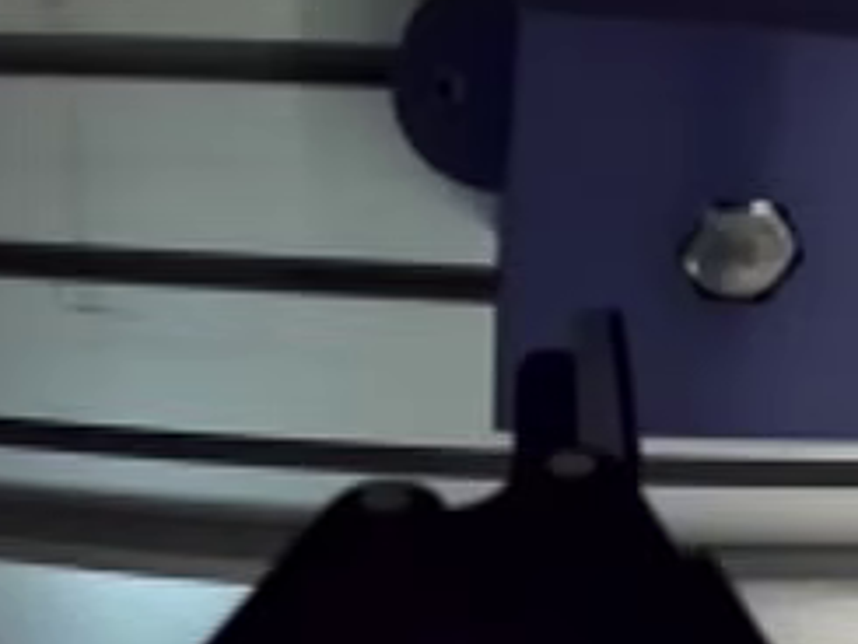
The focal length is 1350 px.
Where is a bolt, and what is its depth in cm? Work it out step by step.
Location: (740, 257)
Opposite edges: (684, 250), (800, 250)
Apparent span = 800 - 684 = 116 px
Real span ~ 1.9 cm
Distance = focal length * real span / apparent span = 1350 * 1.9 / 116 = 22.1 cm
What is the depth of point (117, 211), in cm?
28.4
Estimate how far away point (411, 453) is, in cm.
32.2
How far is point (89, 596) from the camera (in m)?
0.323
